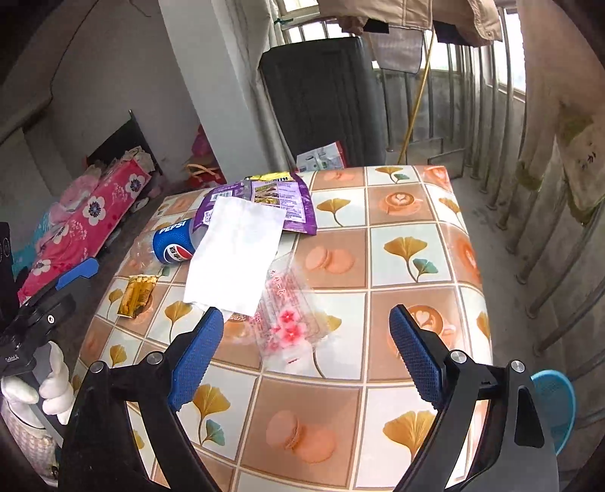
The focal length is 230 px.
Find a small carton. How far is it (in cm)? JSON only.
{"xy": [321, 157], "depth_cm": 95.1}
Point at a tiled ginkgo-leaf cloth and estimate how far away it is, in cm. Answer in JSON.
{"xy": [408, 211], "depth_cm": 30.2}
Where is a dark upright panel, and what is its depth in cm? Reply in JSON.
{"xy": [321, 98], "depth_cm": 84.1}
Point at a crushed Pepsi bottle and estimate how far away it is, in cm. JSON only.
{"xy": [172, 244], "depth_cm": 30.1}
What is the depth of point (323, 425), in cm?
15.1
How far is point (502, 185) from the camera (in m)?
0.789
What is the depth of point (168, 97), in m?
1.422
